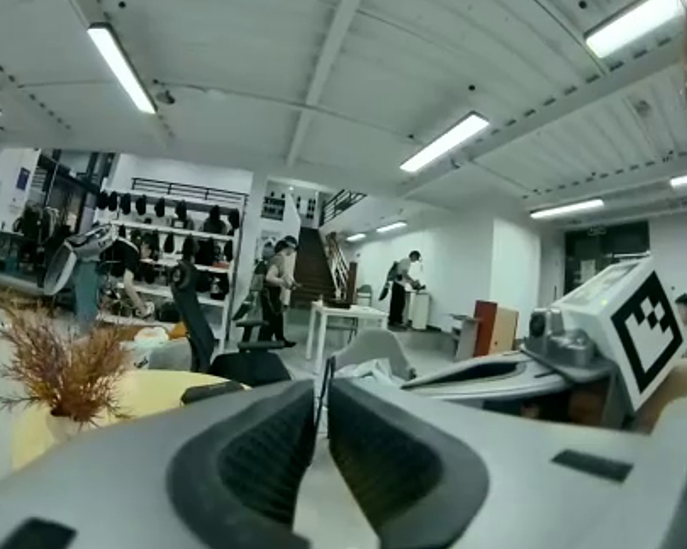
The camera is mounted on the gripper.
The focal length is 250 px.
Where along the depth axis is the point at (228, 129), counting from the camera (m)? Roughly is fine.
2.87
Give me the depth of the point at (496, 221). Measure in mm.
3900
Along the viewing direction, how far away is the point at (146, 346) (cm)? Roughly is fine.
178
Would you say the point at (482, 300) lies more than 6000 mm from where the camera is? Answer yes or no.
no
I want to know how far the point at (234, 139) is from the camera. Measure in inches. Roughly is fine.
124
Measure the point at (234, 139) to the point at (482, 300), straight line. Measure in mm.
4549
